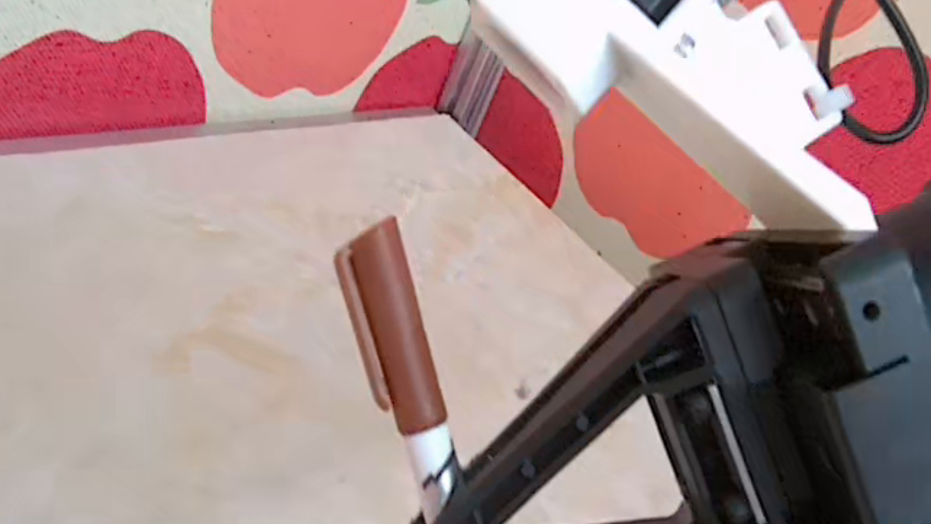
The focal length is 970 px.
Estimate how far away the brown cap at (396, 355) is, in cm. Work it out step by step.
Real span ≈ 3.8 cm
Endpoints: (363, 232), (417, 431)
Span in the image = sqrt((417 - 363)^2 + (431 - 232)^2) = 206 px
Distance = focal length * real span / span in the image = 970 * 3.8 / 206 = 17.9 cm
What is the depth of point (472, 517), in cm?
19.9
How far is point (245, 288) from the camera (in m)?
0.58
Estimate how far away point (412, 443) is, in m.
0.20
